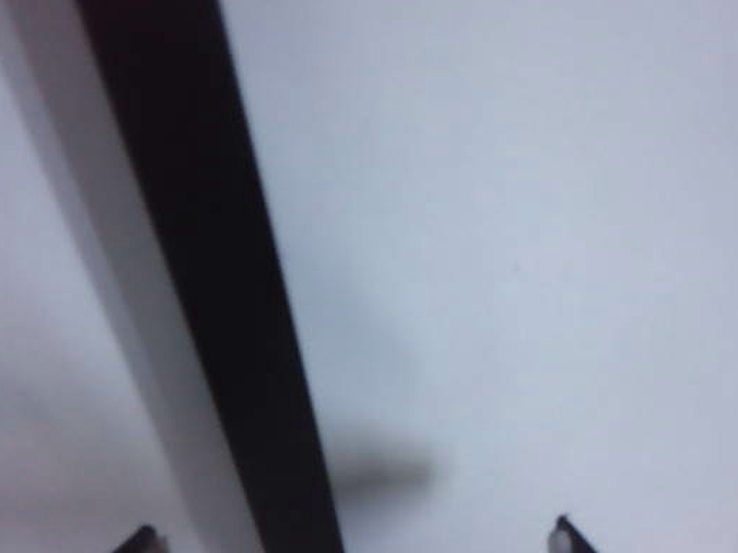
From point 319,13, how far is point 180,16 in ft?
0.053

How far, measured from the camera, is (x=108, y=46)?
79 mm

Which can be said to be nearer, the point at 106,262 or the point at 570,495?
the point at 106,262

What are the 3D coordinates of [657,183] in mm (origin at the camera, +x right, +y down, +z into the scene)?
(42, -14, 92)

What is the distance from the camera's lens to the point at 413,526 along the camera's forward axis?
0.127 metres

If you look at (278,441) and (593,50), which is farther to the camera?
(278,441)

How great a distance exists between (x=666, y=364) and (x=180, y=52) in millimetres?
91

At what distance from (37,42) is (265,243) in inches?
1.41

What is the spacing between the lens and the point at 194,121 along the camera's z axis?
0.276ft

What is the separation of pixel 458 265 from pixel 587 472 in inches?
2.16

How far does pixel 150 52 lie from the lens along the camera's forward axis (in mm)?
80

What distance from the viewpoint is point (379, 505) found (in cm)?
12.3

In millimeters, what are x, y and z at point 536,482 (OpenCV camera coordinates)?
(32, 40, 123)

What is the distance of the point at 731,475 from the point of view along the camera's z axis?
0.411ft

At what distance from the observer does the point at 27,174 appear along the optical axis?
0.286ft

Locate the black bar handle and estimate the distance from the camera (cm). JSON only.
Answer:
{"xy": [218, 311], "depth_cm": 9.8}

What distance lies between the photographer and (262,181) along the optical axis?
0.089 meters
